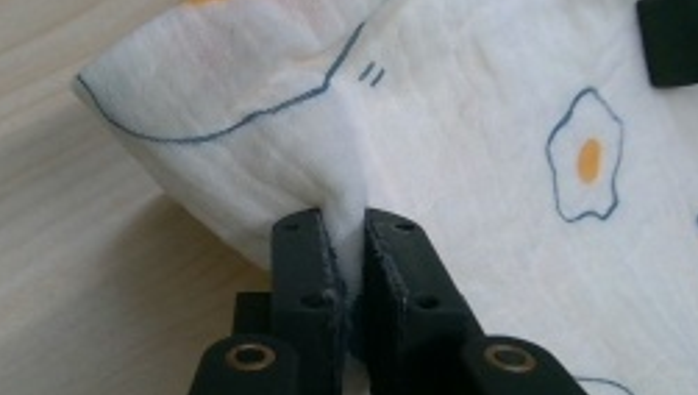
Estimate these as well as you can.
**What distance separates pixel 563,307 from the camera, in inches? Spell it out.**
Five inches

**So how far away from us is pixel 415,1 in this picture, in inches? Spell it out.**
Four inches

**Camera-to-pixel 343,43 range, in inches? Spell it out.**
Four inches

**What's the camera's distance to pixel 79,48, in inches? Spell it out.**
Seven inches

